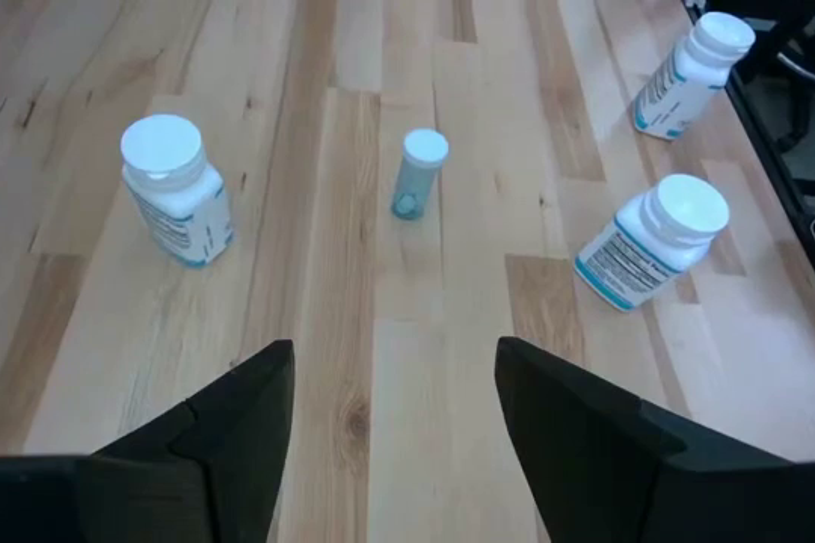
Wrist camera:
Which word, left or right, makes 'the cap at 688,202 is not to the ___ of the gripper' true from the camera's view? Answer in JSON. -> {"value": "left"}
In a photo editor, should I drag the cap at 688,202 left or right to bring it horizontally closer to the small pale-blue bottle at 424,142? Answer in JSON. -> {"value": "left"}
